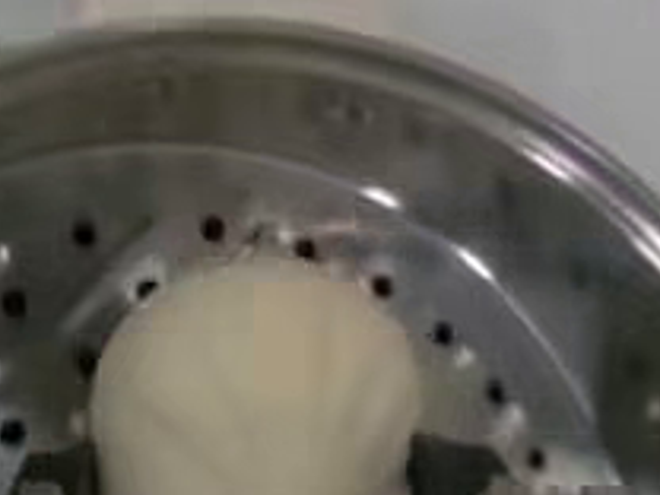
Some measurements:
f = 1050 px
<question>Camera-to-surface at (334, 52) range?
Options: 0.585 m | 0.144 m | 0.367 m | 0.230 m</question>
<answer>0.230 m</answer>
<question>From the camera, how far is the surface at (499, 134)?
Options: 0.243 m | 0.113 m</question>
<answer>0.243 m</answer>
<question>Range to the surface at (534, 242)?
Options: 0.200 m | 0.099 m | 0.141 m | 0.284 m</question>
<answer>0.284 m</answer>
<question>The surface at (252, 71) — depth?
Options: 0.113 m | 0.231 m</question>
<answer>0.231 m</answer>
<question>Along the viewing direction, how far away is the surface at (312, 93)?
Options: 0.244 m | 0.030 m | 0.061 m | 0.121 m</question>
<answer>0.244 m</answer>
<question>how far away is the surface at (138, 90) from the camera in this shot
Options: 0.151 m | 0.354 m | 0.231 m</question>
<answer>0.231 m</answer>
